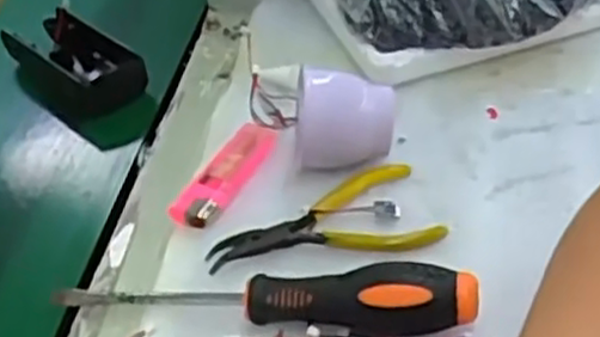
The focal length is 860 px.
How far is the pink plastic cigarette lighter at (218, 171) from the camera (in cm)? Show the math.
Edge pixels: (269, 127), (180, 226)
Actual span ≈ 7.2 cm
Apparent span = √((269 − 180)² + (226 − 127)²) = 133 px
Depth = focal length × actual span / apparent span = 860 × 7.2 / 133 = 46.6 cm
